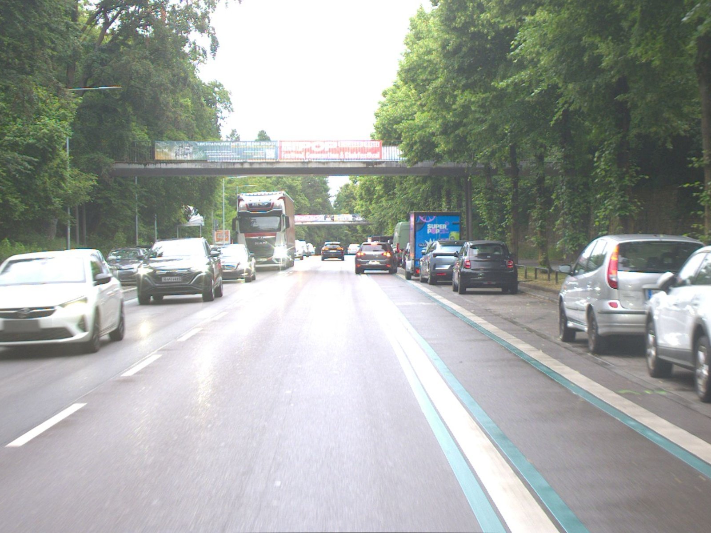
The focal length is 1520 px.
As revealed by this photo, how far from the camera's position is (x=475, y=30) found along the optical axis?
42.8 meters

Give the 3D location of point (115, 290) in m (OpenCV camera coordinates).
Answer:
(-3.48, 0.35, 22.07)

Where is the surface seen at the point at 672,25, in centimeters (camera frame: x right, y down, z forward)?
(629, -474, 3017)

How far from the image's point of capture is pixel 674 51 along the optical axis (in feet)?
100

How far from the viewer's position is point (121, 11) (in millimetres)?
69487

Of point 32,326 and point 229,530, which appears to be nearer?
point 229,530

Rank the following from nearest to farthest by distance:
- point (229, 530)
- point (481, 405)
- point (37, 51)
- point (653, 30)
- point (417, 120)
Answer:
1. point (229, 530)
2. point (481, 405)
3. point (653, 30)
4. point (37, 51)
5. point (417, 120)

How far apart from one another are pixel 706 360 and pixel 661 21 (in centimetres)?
1666

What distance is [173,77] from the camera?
67.5 meters

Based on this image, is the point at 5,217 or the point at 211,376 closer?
the point at 211,376

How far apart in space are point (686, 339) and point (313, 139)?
59035mm

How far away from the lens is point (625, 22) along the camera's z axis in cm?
3034

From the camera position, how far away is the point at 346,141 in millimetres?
74099

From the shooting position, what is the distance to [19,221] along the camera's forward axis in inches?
2480

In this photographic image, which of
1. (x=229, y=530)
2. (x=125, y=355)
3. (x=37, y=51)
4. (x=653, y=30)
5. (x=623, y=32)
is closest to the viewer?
(x=229, y=530)

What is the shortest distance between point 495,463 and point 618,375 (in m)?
7.32

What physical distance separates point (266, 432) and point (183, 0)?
57521 mm

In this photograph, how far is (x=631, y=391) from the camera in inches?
625

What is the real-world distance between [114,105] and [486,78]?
2934 cm

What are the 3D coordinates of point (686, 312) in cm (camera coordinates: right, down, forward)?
(344, 48, 1582)

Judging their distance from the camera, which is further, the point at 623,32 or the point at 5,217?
the point at 5,217

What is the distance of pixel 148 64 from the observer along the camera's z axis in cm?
6657

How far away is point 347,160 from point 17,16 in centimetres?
3519
